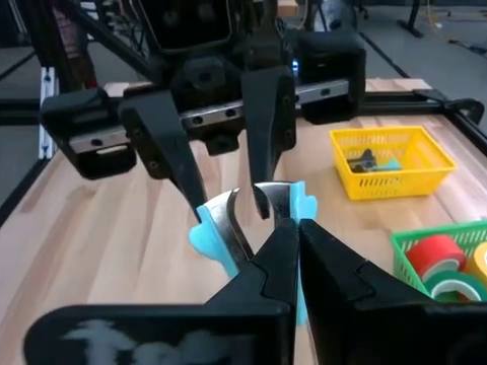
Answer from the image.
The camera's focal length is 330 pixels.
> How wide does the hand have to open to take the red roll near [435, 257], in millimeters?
The red roll near [435, 257]: about 48 millimeters.
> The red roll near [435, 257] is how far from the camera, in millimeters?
That's 321 millimeters.
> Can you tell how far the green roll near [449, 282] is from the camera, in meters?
The depth is 0.317 meters.
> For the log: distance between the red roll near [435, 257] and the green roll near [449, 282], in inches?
roughly 1.1 inches
